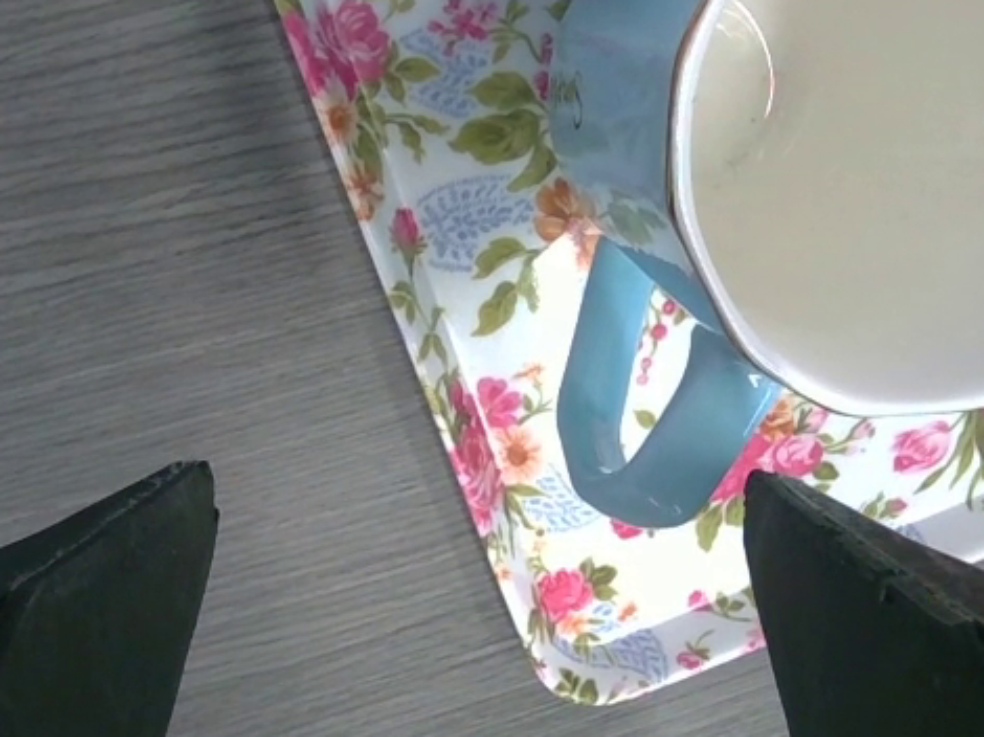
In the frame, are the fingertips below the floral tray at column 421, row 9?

yes

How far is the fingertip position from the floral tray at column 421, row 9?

about 11.9 centimeters

